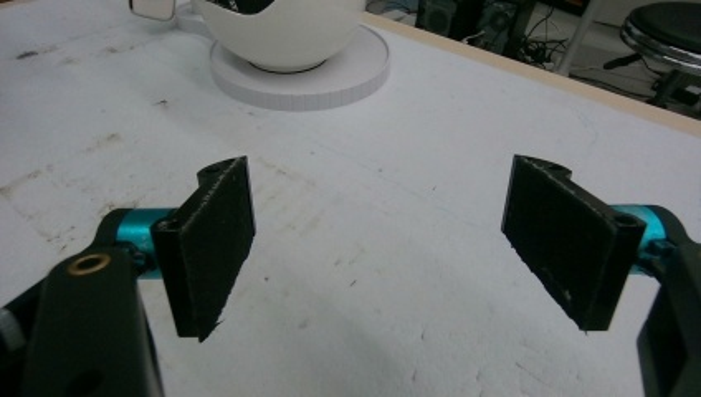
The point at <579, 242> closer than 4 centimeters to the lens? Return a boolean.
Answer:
false
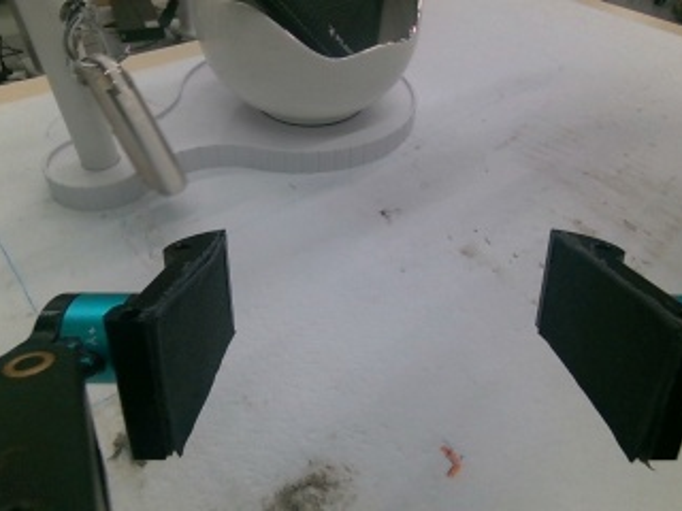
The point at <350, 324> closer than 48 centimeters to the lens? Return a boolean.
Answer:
true
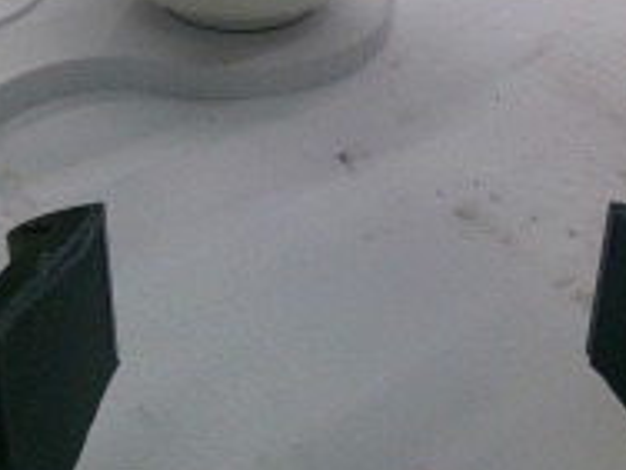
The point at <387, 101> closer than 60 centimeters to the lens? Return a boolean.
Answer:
true
